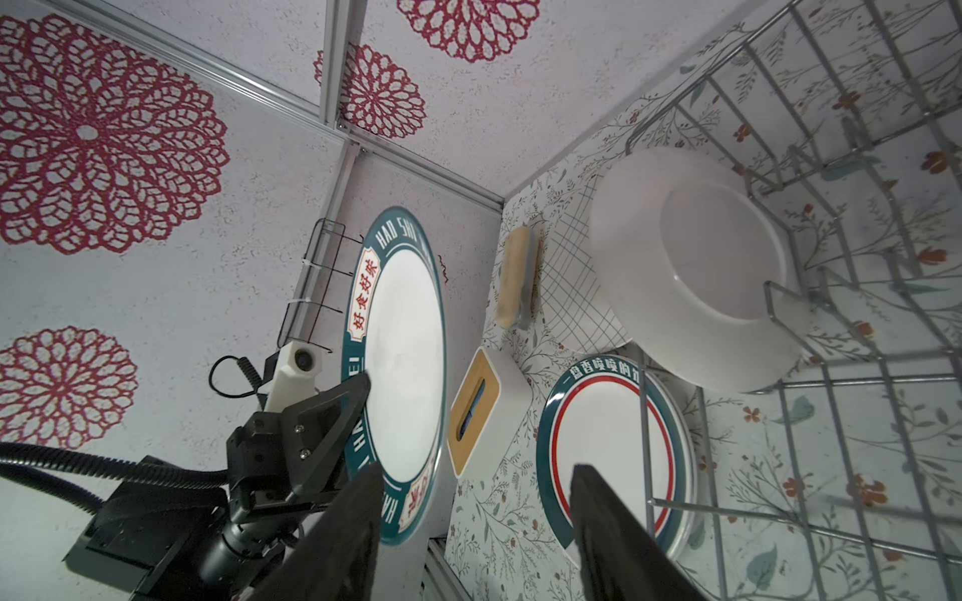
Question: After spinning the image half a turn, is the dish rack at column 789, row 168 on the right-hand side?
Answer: no

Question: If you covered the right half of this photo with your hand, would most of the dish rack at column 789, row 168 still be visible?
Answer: no

